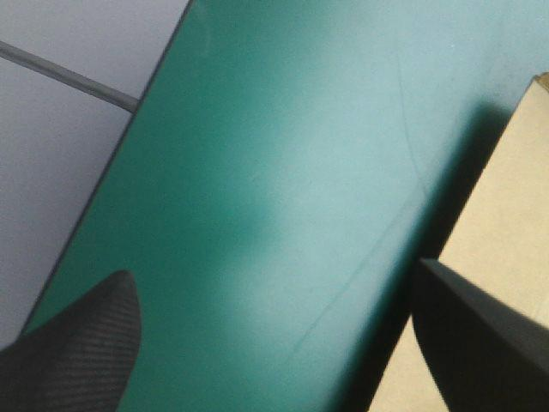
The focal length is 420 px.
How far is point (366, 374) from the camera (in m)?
0.274
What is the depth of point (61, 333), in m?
0.084
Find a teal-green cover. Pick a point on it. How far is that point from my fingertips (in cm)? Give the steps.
Where the fingertips would meet: at (276, 296), depth ≈ 12.0 cm
Teal-green cover: at (266, 193), depth ≈ 26.4 cm
Ahead = object depth - fingertip depth = 26.4 - 12.0 = 14.4 cm
Right of the fingertips ≈ -0.5 cm
Down from the fingertips ≈ -2.6 cm
Straight-line distance = √(ahead² + right² + down²) = √(14.4² + (-0.5)² + (-2.6)²) = 14.6 cm
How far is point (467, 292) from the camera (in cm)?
9.6
